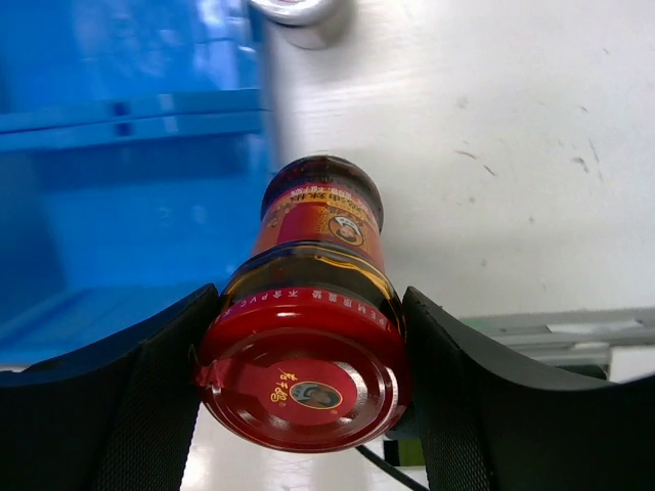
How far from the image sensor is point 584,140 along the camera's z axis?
11.89 inches

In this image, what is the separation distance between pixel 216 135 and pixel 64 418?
0.206m

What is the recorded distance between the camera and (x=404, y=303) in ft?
0.462

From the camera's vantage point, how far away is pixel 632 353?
0.351 metres

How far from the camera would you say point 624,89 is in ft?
0.949

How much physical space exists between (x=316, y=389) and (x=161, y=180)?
284mm

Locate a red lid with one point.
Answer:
(307, 338)

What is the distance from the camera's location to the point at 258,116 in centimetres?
26.3

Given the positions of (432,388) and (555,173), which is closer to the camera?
(432,388)

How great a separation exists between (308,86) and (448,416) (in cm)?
27.7

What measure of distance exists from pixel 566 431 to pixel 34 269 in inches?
16.02

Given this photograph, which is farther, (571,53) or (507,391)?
(571,53)

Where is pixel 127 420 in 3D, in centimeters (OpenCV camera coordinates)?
(-4.2, 3.5, 8.3)

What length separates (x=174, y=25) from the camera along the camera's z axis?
30.3 centimetres

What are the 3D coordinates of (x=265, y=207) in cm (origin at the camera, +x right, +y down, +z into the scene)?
(-3.0, -2.2, 19.5)

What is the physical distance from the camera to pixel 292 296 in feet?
0.341

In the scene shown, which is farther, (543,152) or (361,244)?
(543,152)

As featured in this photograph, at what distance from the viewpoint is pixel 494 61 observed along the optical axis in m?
0.292

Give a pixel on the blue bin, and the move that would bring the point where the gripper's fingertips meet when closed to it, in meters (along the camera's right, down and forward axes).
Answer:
(123, 184), offset (-0.171, -0.075, 0.196)
